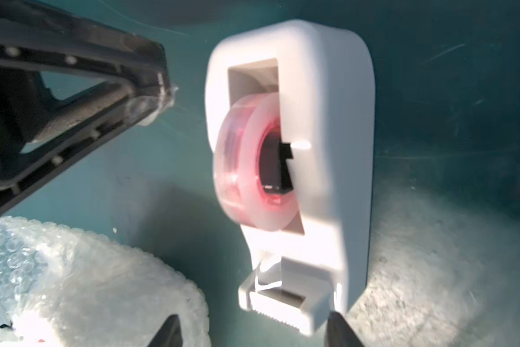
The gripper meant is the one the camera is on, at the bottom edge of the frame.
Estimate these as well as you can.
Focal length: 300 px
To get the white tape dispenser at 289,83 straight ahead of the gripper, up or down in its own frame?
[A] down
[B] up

[B] up

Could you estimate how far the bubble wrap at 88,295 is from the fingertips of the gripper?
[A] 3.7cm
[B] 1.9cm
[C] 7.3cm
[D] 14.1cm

[D] 14.1cm

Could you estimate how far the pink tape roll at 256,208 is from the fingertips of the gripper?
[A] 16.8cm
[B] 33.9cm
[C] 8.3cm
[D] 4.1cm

[D] 4.1cm

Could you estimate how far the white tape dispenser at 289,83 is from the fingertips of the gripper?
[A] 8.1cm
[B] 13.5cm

[A] 8.1cm

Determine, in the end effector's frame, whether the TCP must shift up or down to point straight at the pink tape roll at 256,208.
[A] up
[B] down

[A] up

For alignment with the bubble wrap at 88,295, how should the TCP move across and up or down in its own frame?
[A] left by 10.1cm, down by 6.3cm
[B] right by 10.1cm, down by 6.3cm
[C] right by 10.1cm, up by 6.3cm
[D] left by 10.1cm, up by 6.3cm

[A] left by 10.1cm, down by 6.3cm

